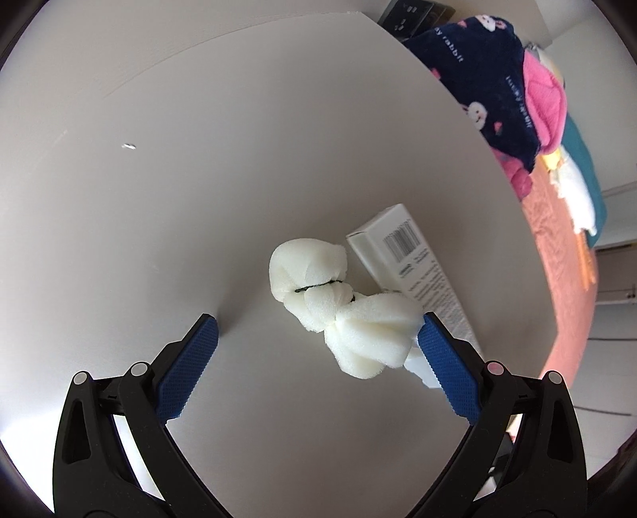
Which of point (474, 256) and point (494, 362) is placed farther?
point (474, 256)

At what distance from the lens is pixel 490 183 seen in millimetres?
182

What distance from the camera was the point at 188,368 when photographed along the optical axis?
7.6cm

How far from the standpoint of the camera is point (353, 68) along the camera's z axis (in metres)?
0.155

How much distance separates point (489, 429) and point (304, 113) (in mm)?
174

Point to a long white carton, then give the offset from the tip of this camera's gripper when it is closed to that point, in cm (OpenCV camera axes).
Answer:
[418, 263], offset (4.9, -3.0, -1.5)

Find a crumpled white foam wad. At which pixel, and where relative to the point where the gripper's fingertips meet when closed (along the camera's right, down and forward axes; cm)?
(342, 307), offset (1.0, -1.2, -2.9)

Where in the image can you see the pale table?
[199, 179]

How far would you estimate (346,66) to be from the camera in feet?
0.503

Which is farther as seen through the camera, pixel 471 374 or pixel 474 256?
pixel 474 256

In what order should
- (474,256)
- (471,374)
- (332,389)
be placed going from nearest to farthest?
(471,374) → (332,389) → (474,256)

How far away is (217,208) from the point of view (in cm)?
11.8

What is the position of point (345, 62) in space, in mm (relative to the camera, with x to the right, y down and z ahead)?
(21, -154, 154)

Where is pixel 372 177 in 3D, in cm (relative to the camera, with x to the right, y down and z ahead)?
(3.2, -4.7, 14.5)

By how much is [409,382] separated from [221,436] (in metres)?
0.121

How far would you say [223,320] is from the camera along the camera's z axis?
0.113 m

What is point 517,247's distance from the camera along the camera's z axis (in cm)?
18.6

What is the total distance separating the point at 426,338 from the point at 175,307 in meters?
0.122

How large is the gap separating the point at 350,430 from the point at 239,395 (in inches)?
2.83

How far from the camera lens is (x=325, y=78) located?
146 mm
